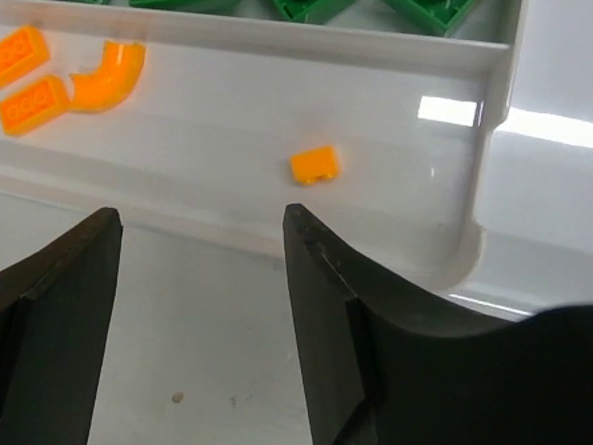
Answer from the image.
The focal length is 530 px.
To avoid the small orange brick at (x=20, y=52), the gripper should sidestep right.
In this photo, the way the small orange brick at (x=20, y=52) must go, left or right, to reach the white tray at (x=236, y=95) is right.
